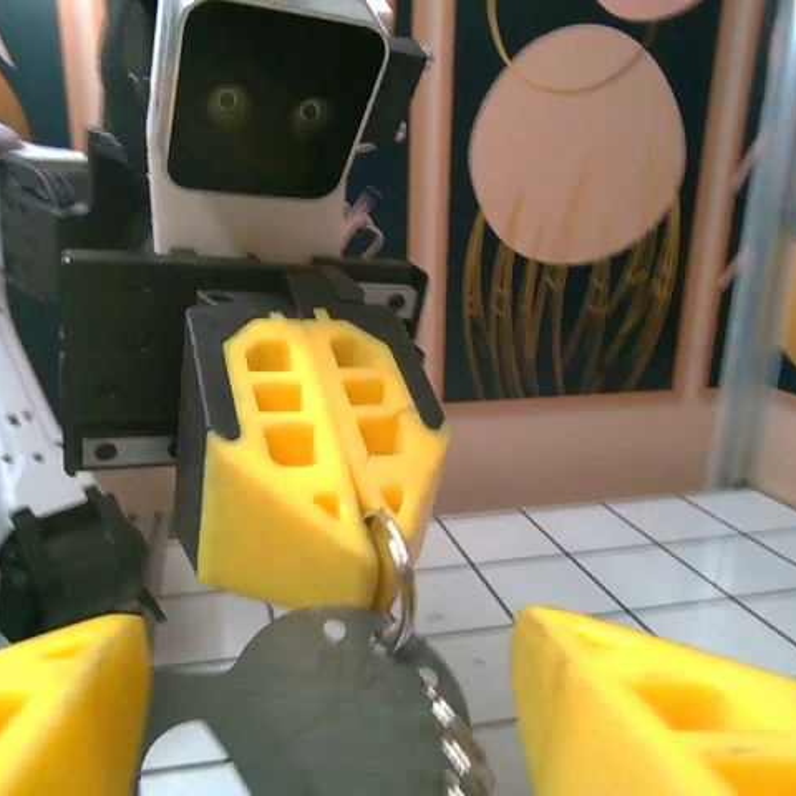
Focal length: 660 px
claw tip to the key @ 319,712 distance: 1.4 cm.
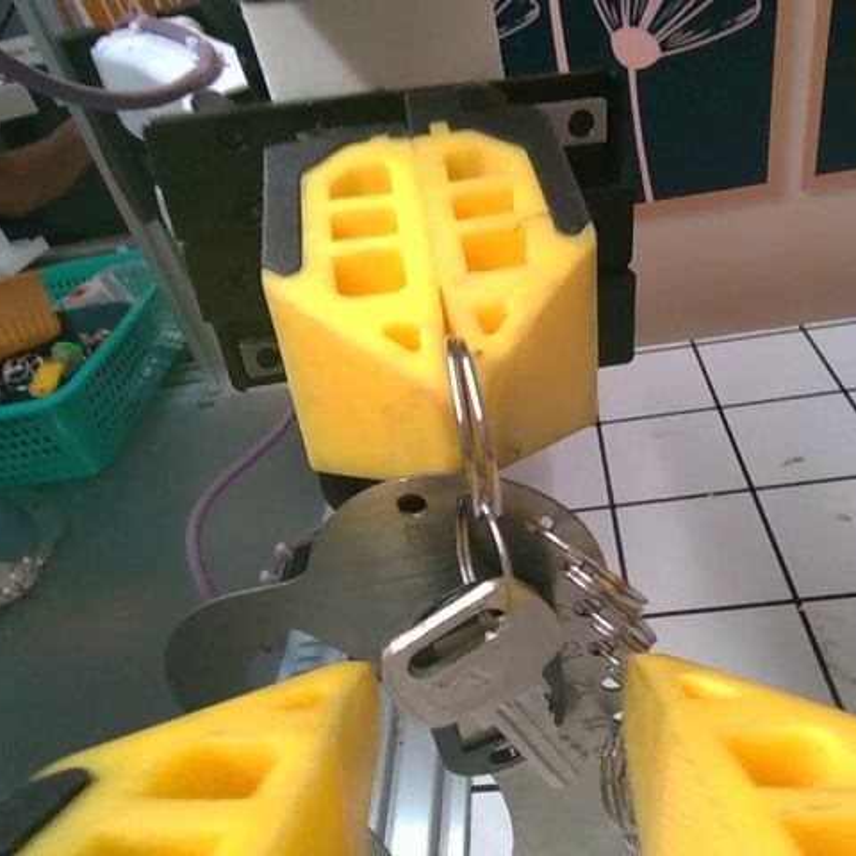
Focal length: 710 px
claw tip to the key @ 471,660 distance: 0.8 cm.
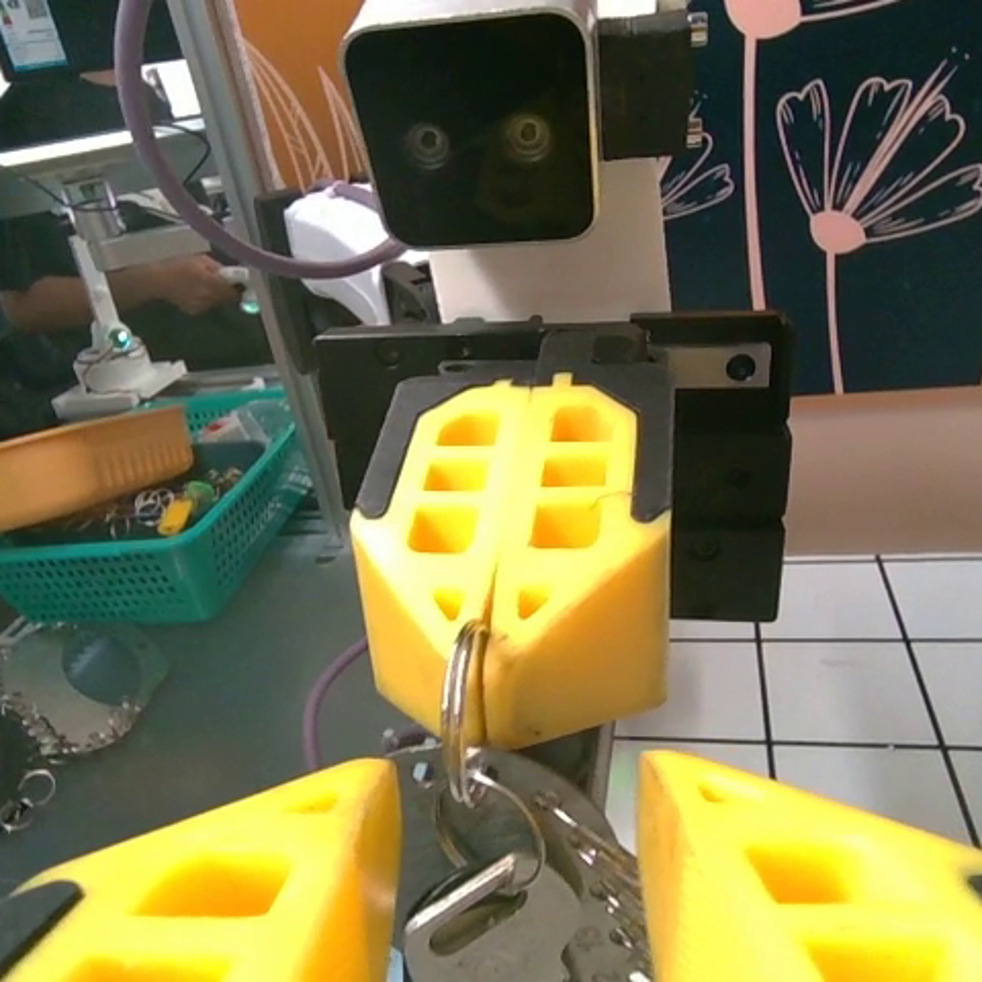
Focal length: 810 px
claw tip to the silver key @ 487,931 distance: 3.4 cm.
